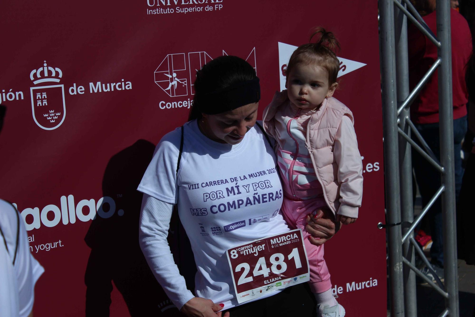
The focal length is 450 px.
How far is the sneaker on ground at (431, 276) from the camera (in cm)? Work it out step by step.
Opposite edges: (420, 270), (443, 270)
Real size ≈ 21.1 cm
Size in pixels = 443 - 420 = 23 px
Depth = focal length · real size / size in pixels = 450 · 21.1 / 23 = 412.8 cm
